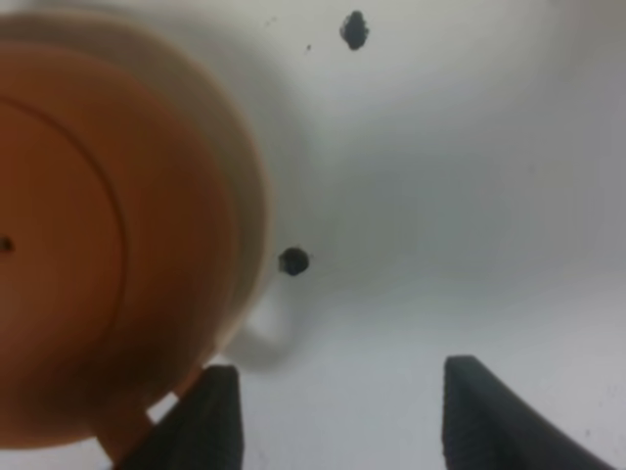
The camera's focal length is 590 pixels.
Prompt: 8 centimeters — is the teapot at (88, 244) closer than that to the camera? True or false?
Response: False

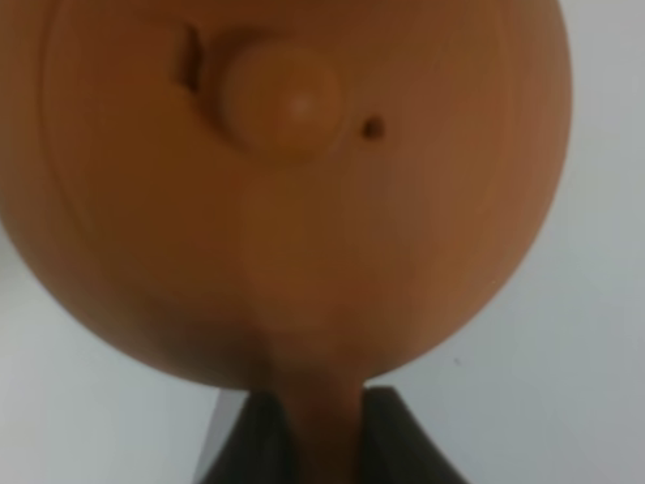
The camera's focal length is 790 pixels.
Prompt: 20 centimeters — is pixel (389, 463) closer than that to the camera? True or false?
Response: True

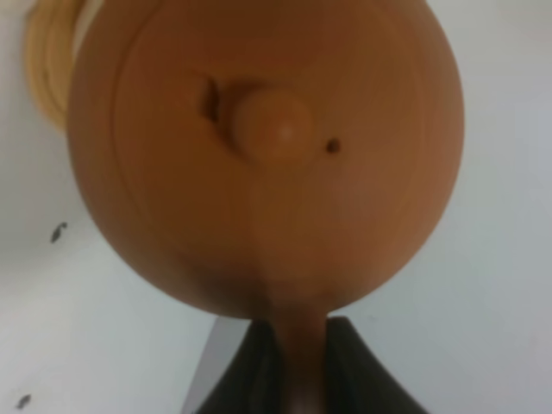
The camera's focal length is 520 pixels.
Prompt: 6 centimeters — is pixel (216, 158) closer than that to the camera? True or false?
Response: False

